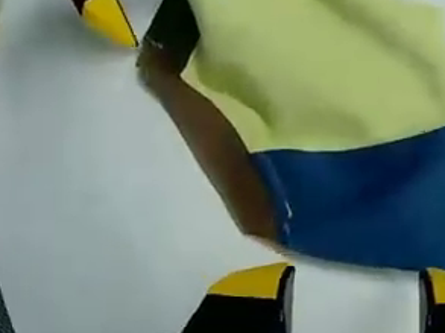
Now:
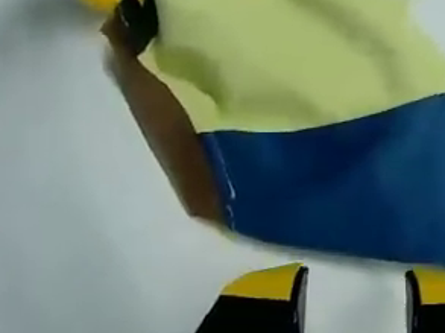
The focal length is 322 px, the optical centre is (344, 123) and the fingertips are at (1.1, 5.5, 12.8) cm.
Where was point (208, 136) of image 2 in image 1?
[261, 155]
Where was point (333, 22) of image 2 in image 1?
[373, 35]
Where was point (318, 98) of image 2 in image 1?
[366, 115]
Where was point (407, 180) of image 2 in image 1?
out of view
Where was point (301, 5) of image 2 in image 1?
[340, 18]
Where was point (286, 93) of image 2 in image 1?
[334, 110]
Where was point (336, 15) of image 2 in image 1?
[375, 29]
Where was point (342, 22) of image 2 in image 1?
[382, 35]
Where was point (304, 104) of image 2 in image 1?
[354, 122]
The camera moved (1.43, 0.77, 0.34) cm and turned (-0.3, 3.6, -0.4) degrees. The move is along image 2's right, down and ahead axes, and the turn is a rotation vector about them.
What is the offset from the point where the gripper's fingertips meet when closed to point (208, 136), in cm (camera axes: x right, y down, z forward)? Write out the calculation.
Same point in image 1: (261, 155)
Lens distortion: too large to triangulate
Depth ≈ 13.3 cm
Right of the camera ≈ -6.0 cm
Down from the camera ≈ 0.6 cm
From the fingertips = (right, down, depth) - fingertips = (-6.0, 0.6, 13.3) - (1.1, 5.5, 12.8) = (-7.1, -4.9, 0.5) cm
Between the fingers? no
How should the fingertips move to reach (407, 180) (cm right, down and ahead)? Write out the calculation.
Same point in image 1: out of view, so can't triangulate
Depth ≈ 13.6 cm
Right of the camera = (x - centre x) · depth / focal length = (407 - 344) · 13.6 / 322 = 2.7 cm
Down from the camera = (y - centre y) · depth / focal length = (180 - 123) · 13.6 / 322 = 2.4 cm
From the fingertips = (right, down, depth) - fingertips = (2.7, 2.4, 13.6) - (1.1, 5.5, 12.8) = (1.6, -3.1, 0.8) cm
Between the fingers? no
